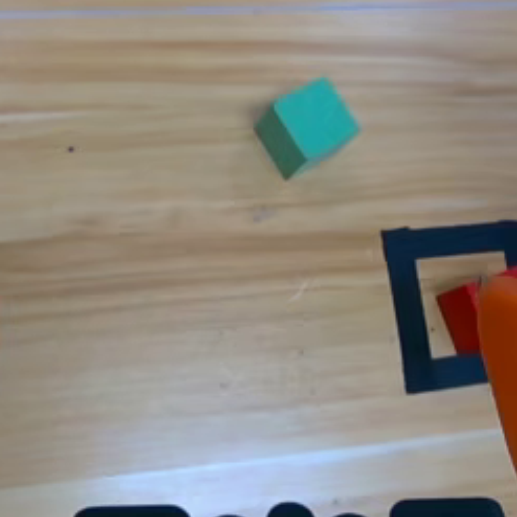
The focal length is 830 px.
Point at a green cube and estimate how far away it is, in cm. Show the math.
Pixel: (308, 124)
Edge pixels: (268, 150), (342, 102)
Apparent size = √((342 - 268)² + (150 - 102)²) = 88 px
Physical size ≈ 5.2 cm
Depth = focal length × physical size / apparent size = 830 × 5.2 / 88 = 49.0 cm
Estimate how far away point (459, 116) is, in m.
0.548
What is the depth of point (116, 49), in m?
0.516
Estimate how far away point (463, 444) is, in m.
0.503
